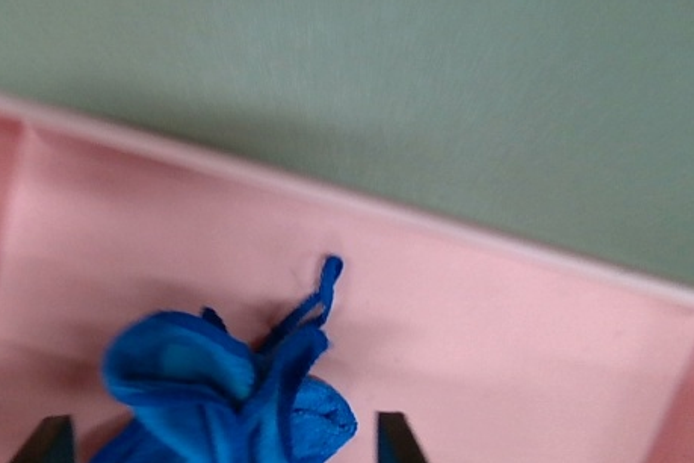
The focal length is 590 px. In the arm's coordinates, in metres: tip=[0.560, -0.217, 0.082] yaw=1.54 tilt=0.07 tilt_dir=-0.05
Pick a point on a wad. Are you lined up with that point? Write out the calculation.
Wad: pixel (218, 439)
Going straight down, the gripper lands at: (230, 373)
Offset right in the image ≈ -0.004 m
Offset up in the image ≈ -0.023 m
Image right, in the arm's axes = (cos(yaw), sin(yaw)) = (cos(1.54), sin(1.54)) = (0.031, 1.000)
Image up, in the arm's axes = (-sin(yaw), cos(yaw)) = (-1.000, 0.031)
Move = offset right × image right + offset up × image up = -0.004 × (0.031, 1.000) + (-0.023) × (-1.000, 0.031) = (0.023, -0.005) m
Goal = tip + move = (0.560, -0.217) + (0.023, -0.005) = (0.583, -0.222) m
Distance to move = √(0.023² + (-0.005)²) = 0.024 m
Lined up (within 0.02 m)? 0.024 ≥ 0.02, so no
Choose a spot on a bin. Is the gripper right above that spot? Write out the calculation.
Bin: pixel (504, 306)
Going straight down, the gripper lands at: (230, 373)
Offset right in the image ≈ 0.114 m
Offset up in the image ≈ 0.005 m
Image right, in the arm's axes = (cos(yaw), sin(yaw)) = (cos(1.54), sin(1.54)) = (0.031, 1.000)
Image up, in the arm's axes = (-sin(yaw), cos(yaw)) = (-1.000, 0.031)
Move = offset right × image right + offset up × image up = 0.114 × (0.031, 1.000) + 0.005 × (-1.000, 0.031) = (-0.001, 0.114) m
Goal = tip + move = (0.560, -0.217) + (-0.001, 0.114) = (0.559, -0.103) m
Distance to move = √((-0.001)² + 0.114²) = 0.114 m
Lined up (within 0.02 m)? 0.114 ≥ 0.02, so no
